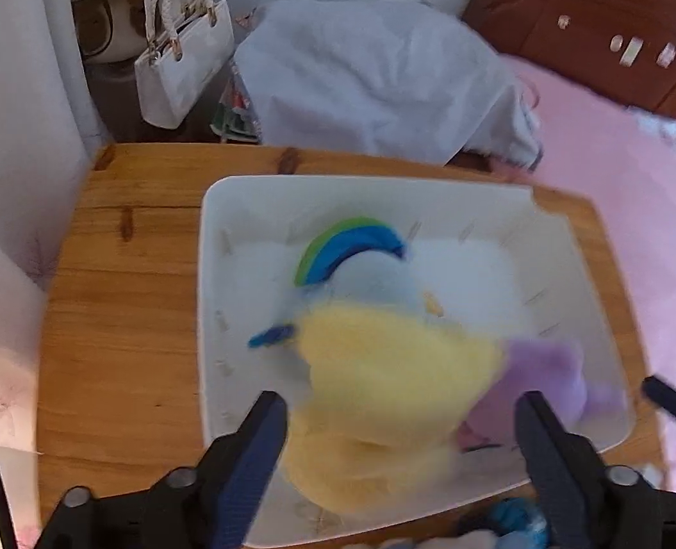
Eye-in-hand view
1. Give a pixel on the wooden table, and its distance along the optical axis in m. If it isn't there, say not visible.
[127, 316], 0.298 meters
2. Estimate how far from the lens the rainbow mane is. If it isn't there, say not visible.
0.308 meters.
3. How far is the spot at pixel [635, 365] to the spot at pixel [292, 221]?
0.411 meters.
